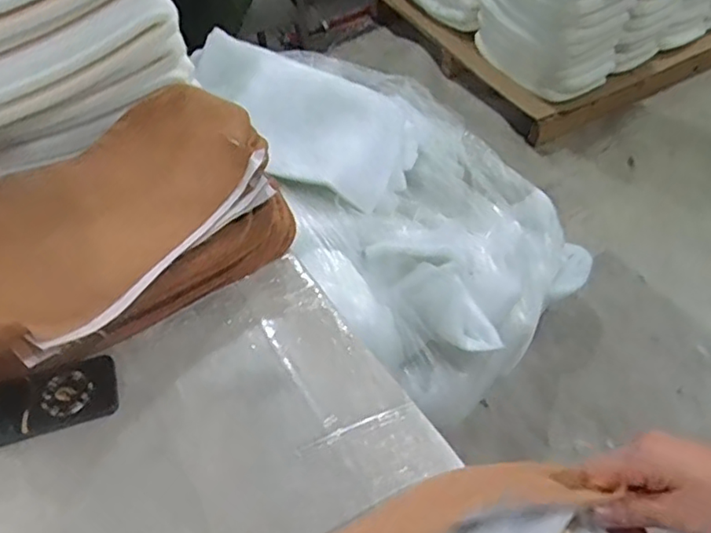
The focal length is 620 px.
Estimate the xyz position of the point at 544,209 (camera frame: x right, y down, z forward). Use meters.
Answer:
(0.459, -0.137, 1.538)

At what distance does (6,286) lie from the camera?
672mm

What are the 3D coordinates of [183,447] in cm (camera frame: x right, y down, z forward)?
(-19.1, 20.1, 67.4)

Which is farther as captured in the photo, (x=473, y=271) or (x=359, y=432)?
(x=473, y=271)

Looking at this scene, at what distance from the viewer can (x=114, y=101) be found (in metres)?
0.921

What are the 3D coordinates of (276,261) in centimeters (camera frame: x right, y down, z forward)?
(-10.9, -0.6, 85.2)

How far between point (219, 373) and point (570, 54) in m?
1.567

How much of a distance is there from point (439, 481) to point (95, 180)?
1.913 ft

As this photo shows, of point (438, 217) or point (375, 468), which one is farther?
point (438, 217)

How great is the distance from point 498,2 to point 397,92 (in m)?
0.486

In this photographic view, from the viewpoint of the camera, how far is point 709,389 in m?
1.474

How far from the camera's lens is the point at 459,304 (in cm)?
118.7

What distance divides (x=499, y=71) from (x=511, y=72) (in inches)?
2.12

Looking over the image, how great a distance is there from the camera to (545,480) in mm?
532

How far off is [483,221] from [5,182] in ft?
3.276

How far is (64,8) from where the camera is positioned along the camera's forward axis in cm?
80.7

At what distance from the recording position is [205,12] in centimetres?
158.1

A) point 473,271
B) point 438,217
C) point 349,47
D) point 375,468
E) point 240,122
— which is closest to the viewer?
point 375,468

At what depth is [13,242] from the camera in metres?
0.726

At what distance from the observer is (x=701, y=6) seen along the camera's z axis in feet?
6.083

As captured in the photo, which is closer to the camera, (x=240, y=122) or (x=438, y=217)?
(x=240, y=122)

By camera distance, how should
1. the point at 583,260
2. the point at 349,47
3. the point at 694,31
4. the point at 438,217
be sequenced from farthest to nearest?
the point at 349,47 → the point at 694,31 → the point at 583,260 → the point at 438,217

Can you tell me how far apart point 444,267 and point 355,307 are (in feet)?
0.616
